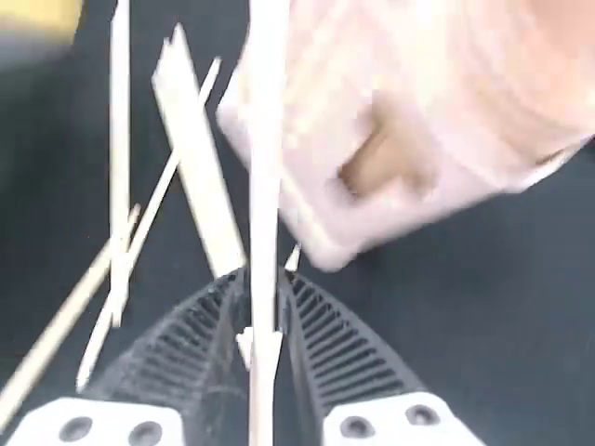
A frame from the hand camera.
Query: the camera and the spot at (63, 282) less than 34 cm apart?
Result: Yep.
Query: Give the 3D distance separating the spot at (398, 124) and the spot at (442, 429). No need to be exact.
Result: 13 cm.
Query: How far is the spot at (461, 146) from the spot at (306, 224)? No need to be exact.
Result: 14 cm.
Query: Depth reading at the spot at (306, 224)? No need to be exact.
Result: 29 cm.
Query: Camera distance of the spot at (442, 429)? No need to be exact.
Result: 7 cm.
